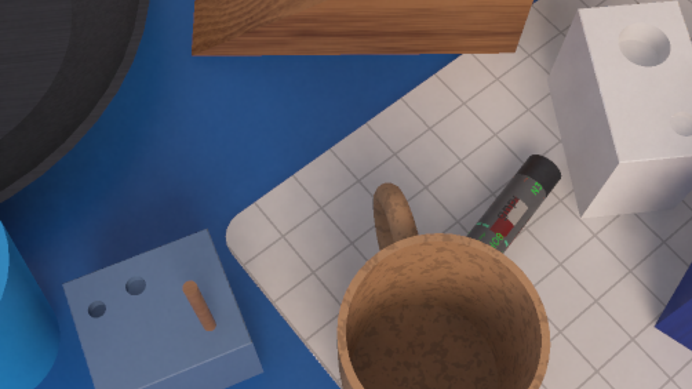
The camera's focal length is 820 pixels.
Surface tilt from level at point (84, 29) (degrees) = 28
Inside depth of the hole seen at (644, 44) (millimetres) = 13
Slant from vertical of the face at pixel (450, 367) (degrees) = 90
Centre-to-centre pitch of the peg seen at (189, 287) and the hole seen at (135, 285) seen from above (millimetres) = 34
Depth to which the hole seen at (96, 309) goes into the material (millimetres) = 5
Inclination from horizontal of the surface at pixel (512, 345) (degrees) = 88
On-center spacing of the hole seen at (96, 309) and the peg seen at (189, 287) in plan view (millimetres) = 45
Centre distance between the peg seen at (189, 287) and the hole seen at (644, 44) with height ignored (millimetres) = 222
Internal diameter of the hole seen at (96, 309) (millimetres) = 7
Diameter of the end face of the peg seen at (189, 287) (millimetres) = 5
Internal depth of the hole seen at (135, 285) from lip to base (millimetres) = 4
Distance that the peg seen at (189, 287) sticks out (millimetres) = 46
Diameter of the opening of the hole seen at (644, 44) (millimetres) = 23
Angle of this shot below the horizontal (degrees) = 65
